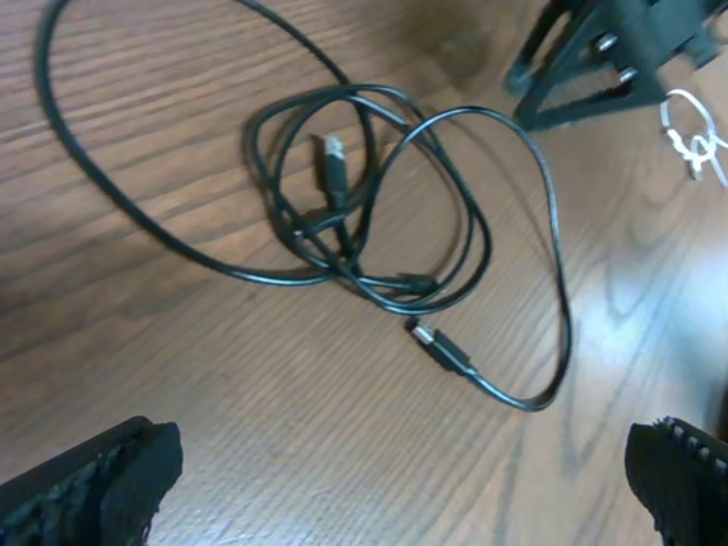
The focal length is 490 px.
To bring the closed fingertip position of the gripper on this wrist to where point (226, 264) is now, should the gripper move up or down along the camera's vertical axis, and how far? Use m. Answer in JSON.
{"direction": "up", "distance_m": 0.038}

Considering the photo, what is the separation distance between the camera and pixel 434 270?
29.9 cm

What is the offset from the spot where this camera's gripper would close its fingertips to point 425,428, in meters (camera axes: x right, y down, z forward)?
(0.025, 0.048, 0.163)

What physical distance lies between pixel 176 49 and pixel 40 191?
10.3 cm

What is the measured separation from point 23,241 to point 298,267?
111 millimetres

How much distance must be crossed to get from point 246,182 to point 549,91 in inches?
6.90

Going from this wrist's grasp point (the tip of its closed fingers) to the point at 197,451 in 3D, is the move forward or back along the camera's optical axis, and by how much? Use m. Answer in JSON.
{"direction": "forward", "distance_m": 0.105}

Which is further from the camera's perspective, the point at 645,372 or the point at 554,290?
the point at 645,372

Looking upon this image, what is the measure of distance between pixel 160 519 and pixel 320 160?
0.19m

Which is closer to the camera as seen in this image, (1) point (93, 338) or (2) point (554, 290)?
(1) point (93, 338)

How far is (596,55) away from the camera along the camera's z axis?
0.852 ft

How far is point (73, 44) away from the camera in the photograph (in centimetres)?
23.1

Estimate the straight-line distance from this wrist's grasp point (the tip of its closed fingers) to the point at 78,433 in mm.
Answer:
141

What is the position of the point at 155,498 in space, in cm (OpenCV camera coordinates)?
(-4.0, 4.4, 9.8)

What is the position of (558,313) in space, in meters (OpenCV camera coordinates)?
(0.143, 0.029, 0.349)

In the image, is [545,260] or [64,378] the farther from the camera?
[545,260]

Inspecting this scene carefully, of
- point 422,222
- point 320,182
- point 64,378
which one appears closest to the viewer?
point 64,378

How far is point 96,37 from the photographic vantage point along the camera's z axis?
23.8cm

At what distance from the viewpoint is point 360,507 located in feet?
0.74

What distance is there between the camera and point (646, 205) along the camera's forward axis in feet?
1.59

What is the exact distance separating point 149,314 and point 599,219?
1.232 feet

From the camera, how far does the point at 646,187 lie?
501 mm

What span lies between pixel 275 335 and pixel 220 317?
26 mm

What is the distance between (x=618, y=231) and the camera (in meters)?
0.44

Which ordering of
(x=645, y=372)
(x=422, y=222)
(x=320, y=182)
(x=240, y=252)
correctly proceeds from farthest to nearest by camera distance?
(x=645, y=372)
(x=422, y=222)
(x=320, y=182)
(x=240, y=252)

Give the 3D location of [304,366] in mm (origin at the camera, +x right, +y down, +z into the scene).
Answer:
(-27, 44, 235)

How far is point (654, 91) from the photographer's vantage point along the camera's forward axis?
0.800ft
